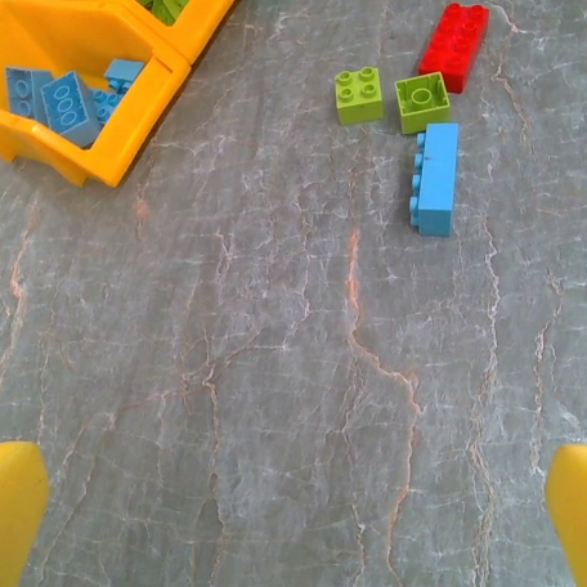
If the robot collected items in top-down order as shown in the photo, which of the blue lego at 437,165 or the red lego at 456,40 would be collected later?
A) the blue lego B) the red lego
A)
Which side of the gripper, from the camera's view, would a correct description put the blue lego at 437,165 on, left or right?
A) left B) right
B)
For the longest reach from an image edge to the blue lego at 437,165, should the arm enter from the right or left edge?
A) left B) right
A)
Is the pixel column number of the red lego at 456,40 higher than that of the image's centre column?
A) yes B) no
A)
